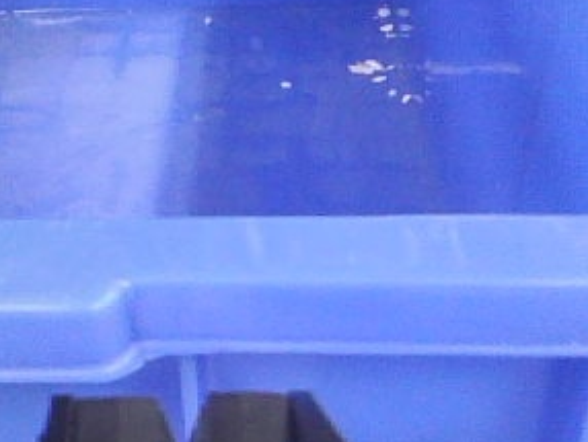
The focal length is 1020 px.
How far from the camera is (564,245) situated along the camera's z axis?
0.15 meters

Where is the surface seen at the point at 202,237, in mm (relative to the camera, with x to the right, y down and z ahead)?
(-13, 3, 150)

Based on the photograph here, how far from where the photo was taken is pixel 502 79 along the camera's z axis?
1.148 feet

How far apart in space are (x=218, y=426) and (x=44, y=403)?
0.07 m

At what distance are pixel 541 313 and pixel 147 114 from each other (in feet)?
1.29

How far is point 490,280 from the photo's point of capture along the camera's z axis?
0.480ft

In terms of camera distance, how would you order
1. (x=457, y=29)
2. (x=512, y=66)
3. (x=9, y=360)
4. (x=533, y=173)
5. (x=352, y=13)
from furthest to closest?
(x=352, y=13), (x=457, y=29), (x=512, y=66), (x=533, y=173), (x=9, y=360)

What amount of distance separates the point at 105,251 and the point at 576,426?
3.48 inches

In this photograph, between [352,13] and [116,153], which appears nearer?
[116,153]

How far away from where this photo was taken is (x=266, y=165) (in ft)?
1.58

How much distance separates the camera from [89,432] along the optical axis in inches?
3.84

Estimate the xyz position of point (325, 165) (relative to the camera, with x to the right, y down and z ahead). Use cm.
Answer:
(1.5, -2.6, 48.1)

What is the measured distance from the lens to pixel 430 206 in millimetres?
454

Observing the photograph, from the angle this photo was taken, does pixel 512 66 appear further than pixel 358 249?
Yes

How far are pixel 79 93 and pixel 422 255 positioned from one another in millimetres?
417

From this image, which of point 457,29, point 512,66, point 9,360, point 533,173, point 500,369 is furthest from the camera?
point 457,29

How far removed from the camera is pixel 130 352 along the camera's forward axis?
14.6 cm

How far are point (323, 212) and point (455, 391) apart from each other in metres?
0.27

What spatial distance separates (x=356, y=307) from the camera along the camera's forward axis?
0.479ft

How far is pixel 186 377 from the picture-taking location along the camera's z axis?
0.17m

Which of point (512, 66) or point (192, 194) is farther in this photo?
point (192, 194)

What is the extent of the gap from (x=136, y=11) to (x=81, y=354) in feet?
1.64

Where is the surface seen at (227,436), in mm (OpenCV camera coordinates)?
(-6, 21, 99)
